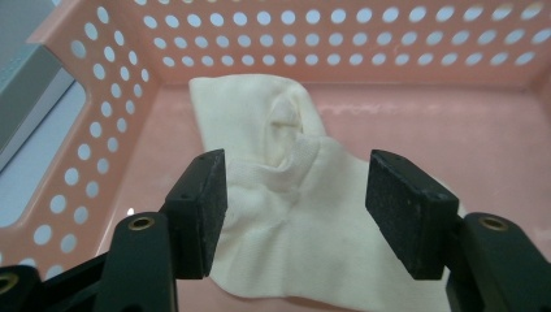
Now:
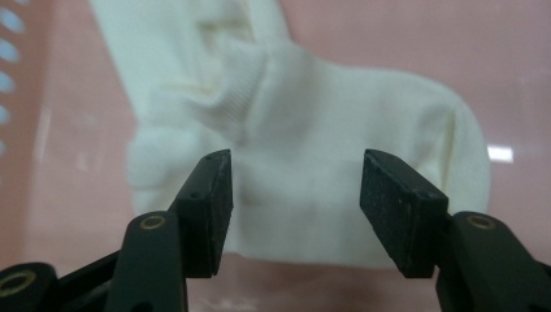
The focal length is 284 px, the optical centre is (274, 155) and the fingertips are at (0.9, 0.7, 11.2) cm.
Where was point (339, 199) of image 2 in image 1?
[366, 256]
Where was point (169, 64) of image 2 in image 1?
[243, 145]
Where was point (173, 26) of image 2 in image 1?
[249, 121]
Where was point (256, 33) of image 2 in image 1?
[306, 133]
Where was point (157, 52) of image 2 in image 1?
[235, 136]
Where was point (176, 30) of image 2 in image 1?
[251, 124]
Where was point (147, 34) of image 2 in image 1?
[229, 124]
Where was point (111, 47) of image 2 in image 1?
[200, 129]
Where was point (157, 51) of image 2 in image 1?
[235, 135]
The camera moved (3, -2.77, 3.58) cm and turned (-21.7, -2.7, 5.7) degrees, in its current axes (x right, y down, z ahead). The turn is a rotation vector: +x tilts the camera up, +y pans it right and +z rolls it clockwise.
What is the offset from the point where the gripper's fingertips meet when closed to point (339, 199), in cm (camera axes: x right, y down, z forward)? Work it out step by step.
Same point in image 1: (366, 256)
Lens distortion: small
With the camera's turn undone = (366, 256) rotated by (21.7, 2.7, -5.7) degrees = (380, 136)
Parallax in y = 136 − 199 = -63 px
Pixels from centre = 136 − 155 = -19 px
Depth = (focal length × move down − pixels from centre × move ahead) ÷ parallax = (284 × (-2.77) − (-19) × 3.58) ÷ (-63) = (-786.68 − (-68.02)) ÷ (-63) = -718.66 ÷ (-63) = 11.4 cm
Right of the camera = (x − centre x) × depth ÷ focal length = (339 − 274) × 11.4 ÷ 284 = 2.6 cm
Down from the camera = (y − centre y) × depth ÷ focal length = (199 − 155) × 11.4 ÷ 284 = 1.8 cm
Offset = (right, down, depth) − fingertips = (2.6, 1.8, 11.4) − (0.9, 0.7, 11.2) = (1.7, 1.1, 0.2) cm
If I closed now, would that point be between the fingertips? maybe
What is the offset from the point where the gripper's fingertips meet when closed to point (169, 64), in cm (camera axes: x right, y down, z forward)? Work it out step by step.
Same point in image 1: (243, 145)
Lens distortion: small
With the camera's turn undone = (243, 145) rotated by (21.7, 2.7, -5.7) degrees = (248, 34)
Parallax in x = 248 − 169 = 79 px
Pixels from centre = 248 − 274 = -26 px
Depth = (focal length × move right − pixels from centre × move ahead) ÷ parallax = (284 × 3 − (-26) × 3.58) ÷ 79 = (852 − (-93.08)) ÷ 79 = 945.08 ÷ 79 = 12.0 cm
Right of the camera = (x − centre x) × depth ÷ focal length = (169 − 274) × 12.0 ÷ 284 = -4.4 cm
Down from the camera = (y − centre y) × depth ÷ focal length = (64 − 155) × 12.0 ÷ 284 = -3.8 cm
Offset = (right, down, depth) − fingertips = (-4.4, -3.8, 12.0) − (0.9, 0.7, 11.2) = (-5.3, -4.5, 0.8) cm
If I closed now, would that point be between the fingertips? no
